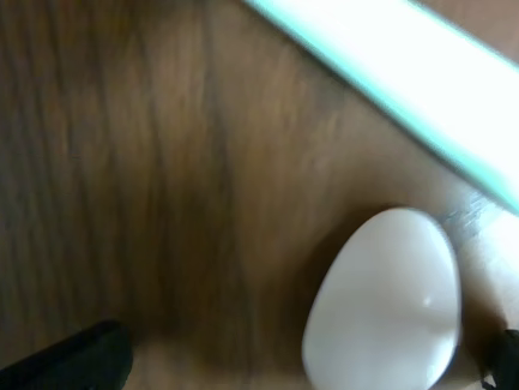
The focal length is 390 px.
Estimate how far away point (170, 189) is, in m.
0.086
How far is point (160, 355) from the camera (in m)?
0.099
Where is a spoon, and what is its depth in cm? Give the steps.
Pixel: (381, 330)
Edges: (308, 320), (458, 320)
Size in the image = 458 - 308 = 150 px
True size ≈ 3.5 cm
Depth = focal length · true size / size in the image = 390 · 3.5 / 150 = 9.1 cm
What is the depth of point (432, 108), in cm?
7.9
